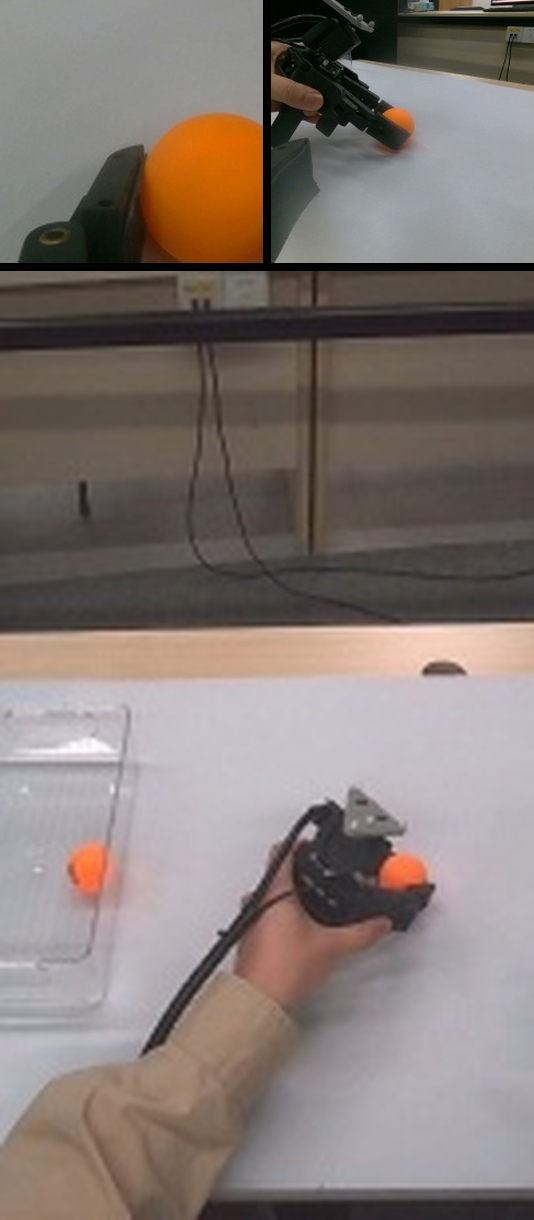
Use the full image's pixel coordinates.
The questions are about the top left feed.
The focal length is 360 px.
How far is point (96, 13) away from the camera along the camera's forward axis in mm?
164

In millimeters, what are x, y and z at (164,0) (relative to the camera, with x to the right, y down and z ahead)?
(16, -61, 170)

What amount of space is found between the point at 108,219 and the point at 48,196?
0.050 meters

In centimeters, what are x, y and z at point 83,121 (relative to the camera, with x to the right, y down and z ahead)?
(-1.6, -0.3, 13.0)

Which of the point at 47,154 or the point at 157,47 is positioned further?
the point at 157,47

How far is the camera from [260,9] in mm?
168

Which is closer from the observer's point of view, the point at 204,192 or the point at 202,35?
the point at 204,192

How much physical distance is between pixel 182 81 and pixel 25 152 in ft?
0.207

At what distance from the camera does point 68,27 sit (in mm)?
158

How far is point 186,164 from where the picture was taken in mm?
66

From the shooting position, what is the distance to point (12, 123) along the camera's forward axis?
12.9 centimetres

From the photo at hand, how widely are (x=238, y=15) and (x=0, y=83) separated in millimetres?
107

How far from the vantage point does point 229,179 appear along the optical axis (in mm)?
63

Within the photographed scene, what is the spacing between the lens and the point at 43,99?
13.5 centimetres

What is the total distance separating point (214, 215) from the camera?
63 millimetres

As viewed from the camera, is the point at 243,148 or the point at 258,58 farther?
the point at 258,58
